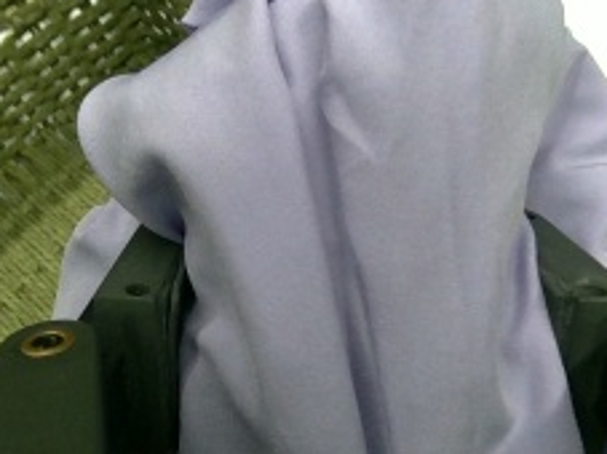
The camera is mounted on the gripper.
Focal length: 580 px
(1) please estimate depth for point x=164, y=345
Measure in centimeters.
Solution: 7.8 cm
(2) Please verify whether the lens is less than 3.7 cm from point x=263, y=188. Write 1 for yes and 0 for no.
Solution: 0
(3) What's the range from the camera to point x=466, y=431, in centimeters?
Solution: 7.1 cm
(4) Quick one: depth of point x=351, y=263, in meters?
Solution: 0.072 m
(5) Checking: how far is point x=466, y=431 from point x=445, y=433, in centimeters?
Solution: 0.3 cm
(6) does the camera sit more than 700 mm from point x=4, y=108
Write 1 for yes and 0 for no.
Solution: 0
